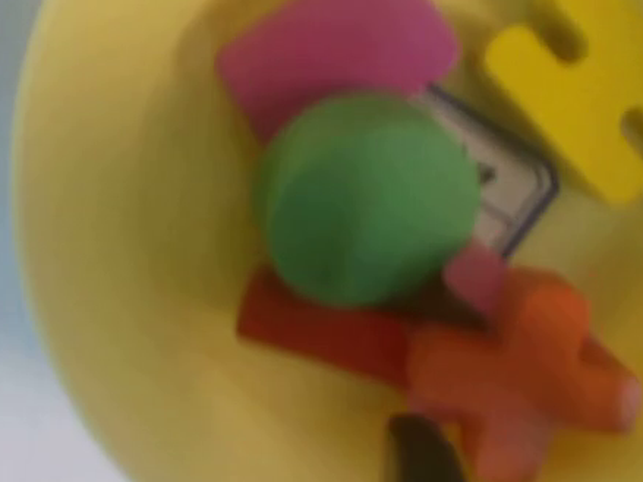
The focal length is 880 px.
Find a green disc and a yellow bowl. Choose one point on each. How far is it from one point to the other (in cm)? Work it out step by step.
Green disc: at (365, 194), depth ≈ 12.9 cm
Yellow bowl: at (255, 443), depth ≈ 14.8 cm
Gap in the image plane ≈ 4.2 cm
Depth gap = 14.8 - 12.9 = 1.9 cm
Straight-line distance = sqrt(gap in the image plane^2 + depth gap^2) = sqrt(4.2^2 + 1.9^2) = 4.6 cm
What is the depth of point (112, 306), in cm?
13.6
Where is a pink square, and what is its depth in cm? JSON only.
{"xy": [365, 30], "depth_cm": 13.3}
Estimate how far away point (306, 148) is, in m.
0.128
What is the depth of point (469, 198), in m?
0.132
